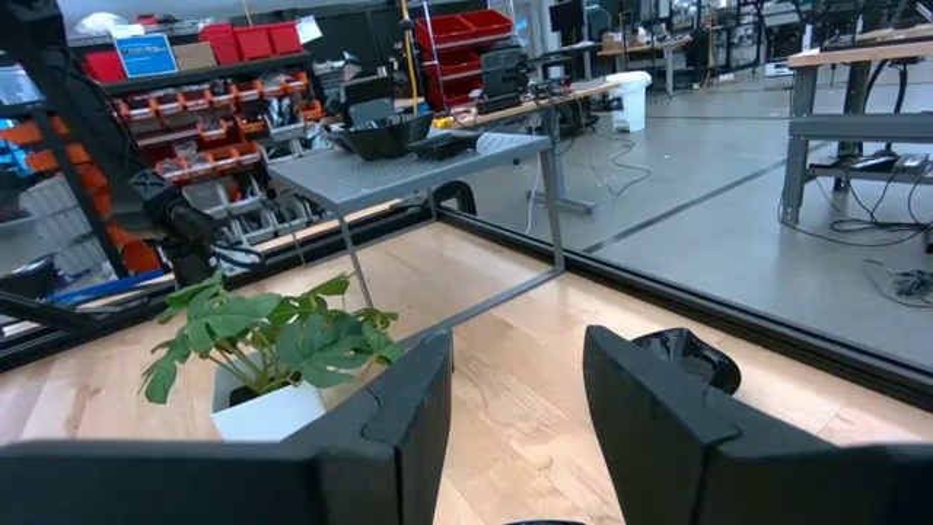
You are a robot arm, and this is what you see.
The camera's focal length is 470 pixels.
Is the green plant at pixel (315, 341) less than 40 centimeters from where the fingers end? yep
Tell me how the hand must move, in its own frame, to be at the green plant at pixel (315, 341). Shift 0.108 meters to the left, 0.096 meters down and 0.168 meters forward.
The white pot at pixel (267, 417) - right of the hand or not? nope
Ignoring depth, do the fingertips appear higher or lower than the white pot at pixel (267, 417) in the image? The fingertips are higher in the image.
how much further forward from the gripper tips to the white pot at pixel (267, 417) Around 0.171 meters to go.
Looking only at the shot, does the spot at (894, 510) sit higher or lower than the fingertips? The spot at (894, 510) is lower in the shot.
